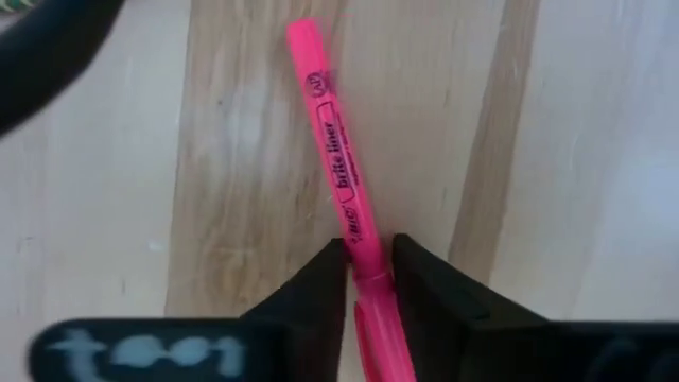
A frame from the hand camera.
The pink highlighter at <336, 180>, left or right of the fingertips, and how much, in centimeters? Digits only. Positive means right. -1.1
